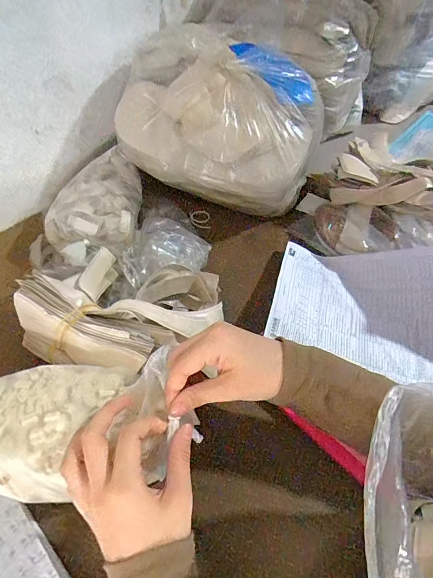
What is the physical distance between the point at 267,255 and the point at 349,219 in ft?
0.444

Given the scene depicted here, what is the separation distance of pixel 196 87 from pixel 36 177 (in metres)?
0.295

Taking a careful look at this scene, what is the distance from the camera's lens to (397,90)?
2.485 feet

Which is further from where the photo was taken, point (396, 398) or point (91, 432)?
point (91, 432)

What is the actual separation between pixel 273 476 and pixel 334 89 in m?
0.597

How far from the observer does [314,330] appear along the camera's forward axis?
43.0 cm

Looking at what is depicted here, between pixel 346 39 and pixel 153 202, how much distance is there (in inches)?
15.86

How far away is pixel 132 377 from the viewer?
34.7cm

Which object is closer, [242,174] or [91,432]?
[91,432]

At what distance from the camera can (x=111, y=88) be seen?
0.583m

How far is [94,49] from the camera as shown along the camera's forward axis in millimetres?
542

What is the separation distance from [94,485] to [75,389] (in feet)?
0.318

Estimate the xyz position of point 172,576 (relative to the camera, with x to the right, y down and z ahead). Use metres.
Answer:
(-0.030, 0.197, 0.244)

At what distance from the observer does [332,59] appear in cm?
56.9

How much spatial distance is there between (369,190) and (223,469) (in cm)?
43.6

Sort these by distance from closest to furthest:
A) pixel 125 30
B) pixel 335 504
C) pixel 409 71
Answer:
pixel 335 504, pixel 125 30, pixel 409 71

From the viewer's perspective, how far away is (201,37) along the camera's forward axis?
19.02 inches

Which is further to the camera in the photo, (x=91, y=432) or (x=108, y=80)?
(x=108, y=80)

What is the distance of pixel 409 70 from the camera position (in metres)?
0.723

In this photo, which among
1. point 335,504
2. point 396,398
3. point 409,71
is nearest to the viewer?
point 396,398

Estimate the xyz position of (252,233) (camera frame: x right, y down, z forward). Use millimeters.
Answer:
(59, -92, 586)

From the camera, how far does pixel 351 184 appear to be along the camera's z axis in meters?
0.543

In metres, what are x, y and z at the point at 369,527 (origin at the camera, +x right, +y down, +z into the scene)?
(0.084, 0.131, 0.196)
